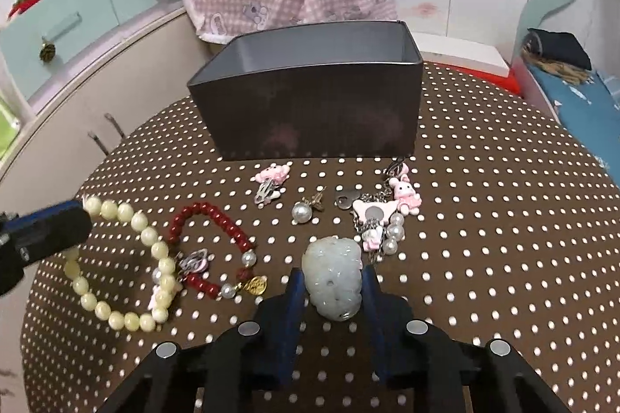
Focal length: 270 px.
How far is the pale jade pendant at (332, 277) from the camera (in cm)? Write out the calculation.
True span ≈ 4.0 cm
Edge pixels: (332, 236), (332, 320)
Apparent span = 320 - 236 = 84 px
Distance = focal length · true span / apparent span = 270 · 4.0 / 84 = 12.9 cm
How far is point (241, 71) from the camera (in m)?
0.208
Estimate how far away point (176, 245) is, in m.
0.157
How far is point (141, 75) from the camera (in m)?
0.581
